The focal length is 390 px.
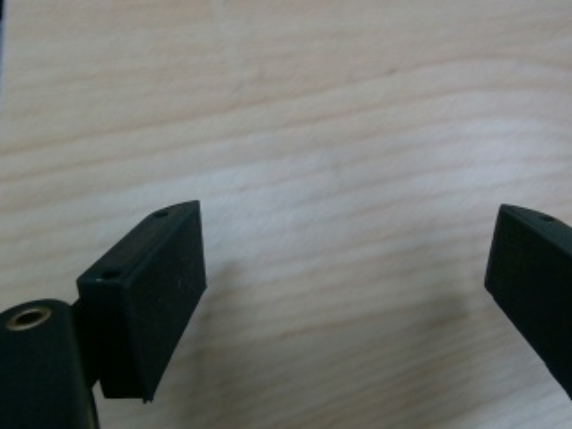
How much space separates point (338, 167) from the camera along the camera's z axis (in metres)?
0.12

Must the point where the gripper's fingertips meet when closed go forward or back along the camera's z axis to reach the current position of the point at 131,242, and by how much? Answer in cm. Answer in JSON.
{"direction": "back", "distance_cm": 3.5}

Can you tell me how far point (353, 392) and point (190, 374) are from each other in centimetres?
4.2

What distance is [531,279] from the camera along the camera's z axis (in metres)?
0.08

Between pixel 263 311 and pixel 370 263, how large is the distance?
0.03 meters

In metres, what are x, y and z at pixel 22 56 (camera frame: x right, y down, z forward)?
(-0.094, -0.056, 0.143)

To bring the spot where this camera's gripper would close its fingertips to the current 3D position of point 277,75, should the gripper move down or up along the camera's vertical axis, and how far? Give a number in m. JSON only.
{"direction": "up", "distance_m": 0.055}

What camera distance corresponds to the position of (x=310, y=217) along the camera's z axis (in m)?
0.12

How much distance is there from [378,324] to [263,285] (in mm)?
33

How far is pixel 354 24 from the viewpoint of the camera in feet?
0.47

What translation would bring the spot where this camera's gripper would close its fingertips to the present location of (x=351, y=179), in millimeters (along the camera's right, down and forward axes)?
(3, -17, 9)

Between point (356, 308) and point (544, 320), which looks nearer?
point (544, 320)

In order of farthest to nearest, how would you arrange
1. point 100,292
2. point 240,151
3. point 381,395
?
point 240,151 > point 381,395 > point 100,292

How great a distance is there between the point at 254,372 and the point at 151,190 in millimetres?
62

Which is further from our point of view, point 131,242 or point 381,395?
point 381,395

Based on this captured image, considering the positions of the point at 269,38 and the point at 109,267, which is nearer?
the point at 109,267

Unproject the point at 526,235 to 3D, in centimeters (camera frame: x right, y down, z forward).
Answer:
(5.1, 0.4, 7.8)

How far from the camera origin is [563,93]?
0.13 m

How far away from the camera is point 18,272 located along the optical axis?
0.374 feet

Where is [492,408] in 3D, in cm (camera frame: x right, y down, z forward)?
(5.3, 5.0, 9.5)

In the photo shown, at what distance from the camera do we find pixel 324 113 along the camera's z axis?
0.13 meters

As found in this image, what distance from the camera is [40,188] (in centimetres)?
12.3

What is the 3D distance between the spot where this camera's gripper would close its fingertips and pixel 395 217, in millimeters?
17

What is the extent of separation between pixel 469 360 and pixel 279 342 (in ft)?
0.17

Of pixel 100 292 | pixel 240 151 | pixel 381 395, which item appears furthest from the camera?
pixel 240 151

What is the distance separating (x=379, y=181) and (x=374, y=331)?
0.04 meters

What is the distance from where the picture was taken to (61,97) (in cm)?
13.6
